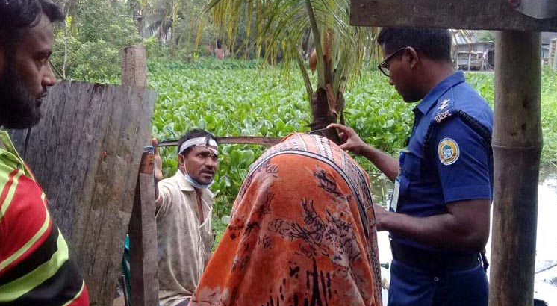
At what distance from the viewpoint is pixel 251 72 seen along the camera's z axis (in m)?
33.4

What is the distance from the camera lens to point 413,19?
1.69 metres

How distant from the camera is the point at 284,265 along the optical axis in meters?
1.40

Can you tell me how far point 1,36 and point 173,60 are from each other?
40649 mm

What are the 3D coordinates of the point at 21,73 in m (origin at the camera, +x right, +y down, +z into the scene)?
(-0.66, -0.20, 1.54)

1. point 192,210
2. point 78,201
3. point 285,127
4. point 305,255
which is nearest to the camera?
point 305,255

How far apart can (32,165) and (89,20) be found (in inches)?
629

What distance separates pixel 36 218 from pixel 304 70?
323cm

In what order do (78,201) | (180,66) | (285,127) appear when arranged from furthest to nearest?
1. (180,66)
2. (285,127)
3. (78,201)

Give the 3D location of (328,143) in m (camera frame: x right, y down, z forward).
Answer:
(0.13, -0.02, 1.59)

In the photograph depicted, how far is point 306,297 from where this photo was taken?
1403 millimetres

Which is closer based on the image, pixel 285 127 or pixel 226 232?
pixel 226 232

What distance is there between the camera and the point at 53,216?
209 cm

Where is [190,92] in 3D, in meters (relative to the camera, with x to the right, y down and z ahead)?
(-2.71, -1.86, 18.39)

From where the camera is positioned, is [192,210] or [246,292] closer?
[246,292]

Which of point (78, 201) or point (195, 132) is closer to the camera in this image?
point (78, 201)

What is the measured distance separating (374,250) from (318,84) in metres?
2.43

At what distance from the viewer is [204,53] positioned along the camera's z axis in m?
43.9

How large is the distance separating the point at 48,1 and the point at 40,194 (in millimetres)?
548

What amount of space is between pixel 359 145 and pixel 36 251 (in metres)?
1.56

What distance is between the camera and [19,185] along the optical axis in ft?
4.61

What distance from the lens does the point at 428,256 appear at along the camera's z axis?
7.56 feet

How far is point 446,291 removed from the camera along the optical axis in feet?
7.45
